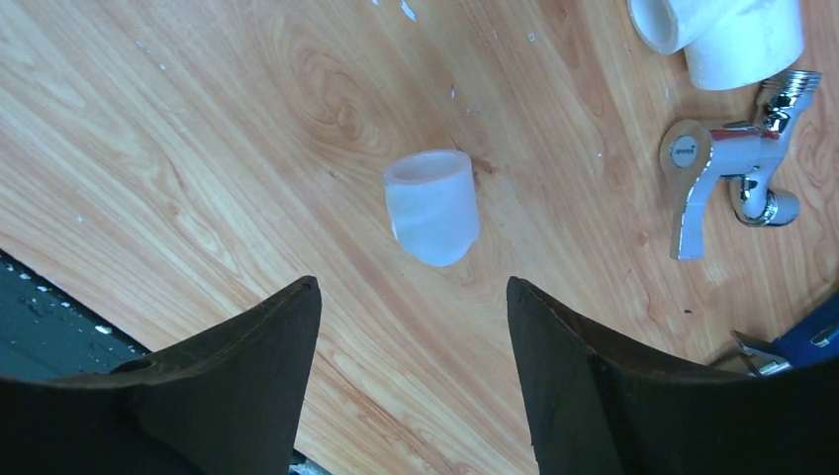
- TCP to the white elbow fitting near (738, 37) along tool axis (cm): 7.6
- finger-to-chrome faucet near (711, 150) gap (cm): 15.1
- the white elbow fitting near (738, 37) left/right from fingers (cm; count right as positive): +12.7
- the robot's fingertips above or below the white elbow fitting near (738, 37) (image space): below
